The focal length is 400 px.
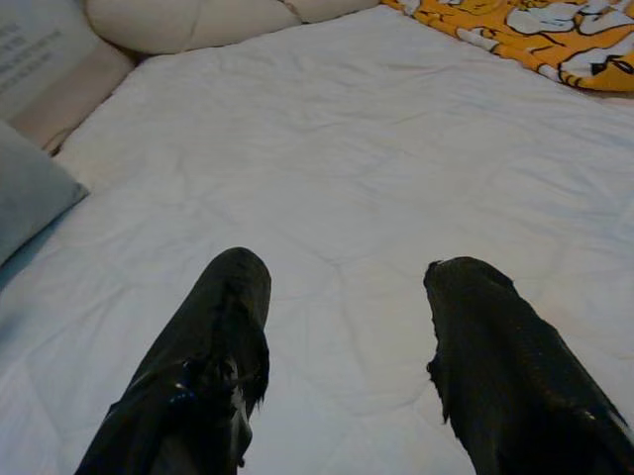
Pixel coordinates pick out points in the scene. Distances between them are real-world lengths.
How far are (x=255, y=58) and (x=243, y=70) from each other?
0.068m

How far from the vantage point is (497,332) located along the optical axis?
0.069 m

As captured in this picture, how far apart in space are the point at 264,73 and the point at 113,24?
1.585 feet

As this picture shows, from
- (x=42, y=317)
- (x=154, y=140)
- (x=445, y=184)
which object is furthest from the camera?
(x=154, y=140)

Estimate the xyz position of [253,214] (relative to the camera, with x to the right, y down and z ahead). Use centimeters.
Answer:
(-6.7, -2.0, 42.0)

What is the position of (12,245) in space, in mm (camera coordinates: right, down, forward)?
(-310, 12, 406)

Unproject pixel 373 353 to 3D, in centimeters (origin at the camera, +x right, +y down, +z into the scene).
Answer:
(3.9, 8.3, 27.4)

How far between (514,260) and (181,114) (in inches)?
22.99

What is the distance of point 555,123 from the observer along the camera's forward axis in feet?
1.505

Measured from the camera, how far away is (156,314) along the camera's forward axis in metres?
0.325

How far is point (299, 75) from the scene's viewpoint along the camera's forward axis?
2.410 ft

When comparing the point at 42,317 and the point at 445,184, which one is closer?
the point at 42,317

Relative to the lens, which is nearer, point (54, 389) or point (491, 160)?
point (54, 389)

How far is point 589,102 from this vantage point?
1.576ft

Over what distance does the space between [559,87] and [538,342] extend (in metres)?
0.578

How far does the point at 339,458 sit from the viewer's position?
232 mm

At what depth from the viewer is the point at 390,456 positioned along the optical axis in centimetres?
22.9

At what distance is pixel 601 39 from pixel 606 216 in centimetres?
41.2

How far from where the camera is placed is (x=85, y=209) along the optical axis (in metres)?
0.486

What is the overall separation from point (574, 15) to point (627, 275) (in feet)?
2.043

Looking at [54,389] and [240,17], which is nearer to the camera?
[54,389]

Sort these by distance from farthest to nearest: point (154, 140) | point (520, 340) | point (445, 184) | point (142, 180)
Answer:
1. point (154, 140)
2. point (142, 180)
3. point (445, 184)
4. point (520, 340)

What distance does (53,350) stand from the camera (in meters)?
0.310
